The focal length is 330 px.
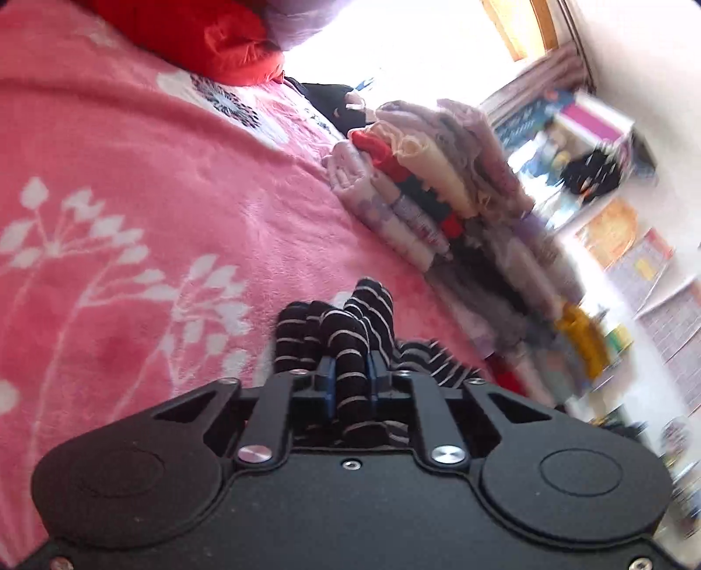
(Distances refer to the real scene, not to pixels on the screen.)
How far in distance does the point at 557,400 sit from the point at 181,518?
0.738 meters

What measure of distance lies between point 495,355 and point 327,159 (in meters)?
0.489

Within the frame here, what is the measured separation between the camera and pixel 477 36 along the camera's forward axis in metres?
2.095

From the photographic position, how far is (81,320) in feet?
0.298

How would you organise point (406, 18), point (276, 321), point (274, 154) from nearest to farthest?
point (276, 321) < point (274, 154) < point (406, 18)

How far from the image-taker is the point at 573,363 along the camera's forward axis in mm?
524

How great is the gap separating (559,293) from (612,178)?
1.459 meters

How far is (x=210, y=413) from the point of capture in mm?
73

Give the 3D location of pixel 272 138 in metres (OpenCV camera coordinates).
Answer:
(-0.103, -0.182, 0.382)

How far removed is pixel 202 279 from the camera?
0.159 m

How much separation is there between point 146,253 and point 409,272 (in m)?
0.399

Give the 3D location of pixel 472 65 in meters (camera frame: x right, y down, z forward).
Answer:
(1.046, -1.881, 2.247)

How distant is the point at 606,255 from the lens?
151.9cm

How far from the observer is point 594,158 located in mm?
1333

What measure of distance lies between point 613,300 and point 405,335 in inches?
69.10

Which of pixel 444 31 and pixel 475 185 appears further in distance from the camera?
pixel 444 31

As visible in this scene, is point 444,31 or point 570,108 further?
point 444,31

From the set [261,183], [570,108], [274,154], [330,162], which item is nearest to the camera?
[261,183]

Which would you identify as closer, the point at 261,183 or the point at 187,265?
the point at 187,265

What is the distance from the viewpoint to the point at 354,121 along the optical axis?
35.41 inches

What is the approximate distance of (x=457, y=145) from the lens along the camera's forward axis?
0.391 meters

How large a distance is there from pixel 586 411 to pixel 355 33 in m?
2.973

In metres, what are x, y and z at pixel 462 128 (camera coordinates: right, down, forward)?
(0.143, -0.200, 0.377)
